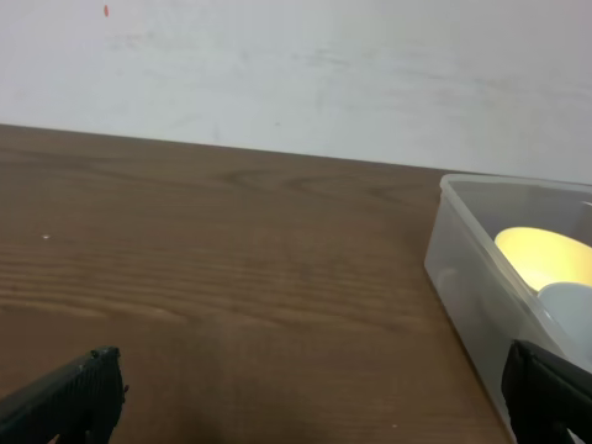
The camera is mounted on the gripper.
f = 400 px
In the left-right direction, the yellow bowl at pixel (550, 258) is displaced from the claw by 8.9 inches to the right.
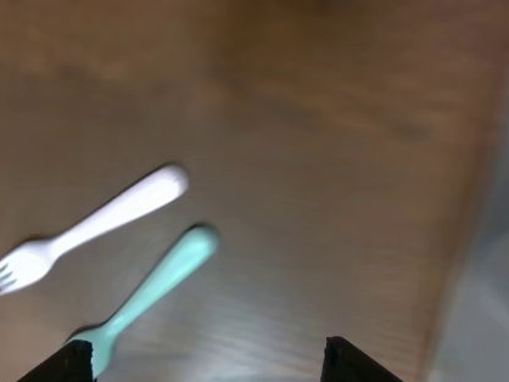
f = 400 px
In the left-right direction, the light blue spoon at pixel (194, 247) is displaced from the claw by 0.1 inches to the left.
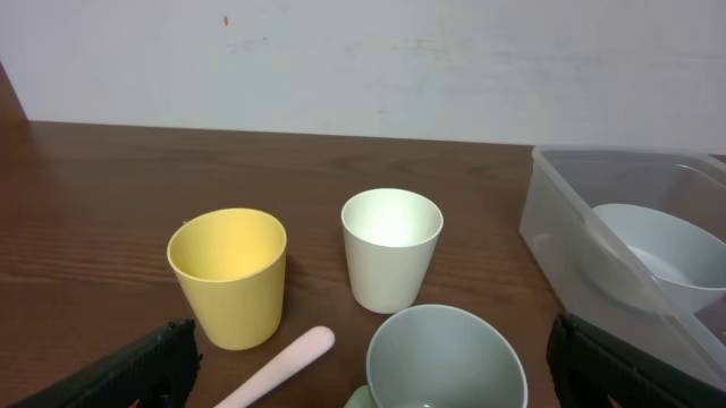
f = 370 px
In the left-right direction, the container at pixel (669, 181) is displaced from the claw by 12.5 inches to the right.
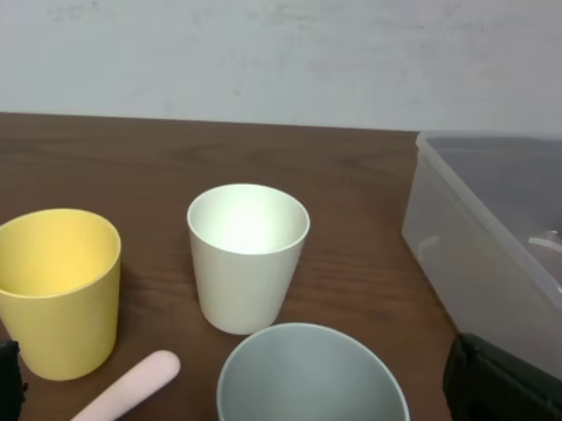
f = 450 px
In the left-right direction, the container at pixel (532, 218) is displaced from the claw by 11.3 inches to the right.
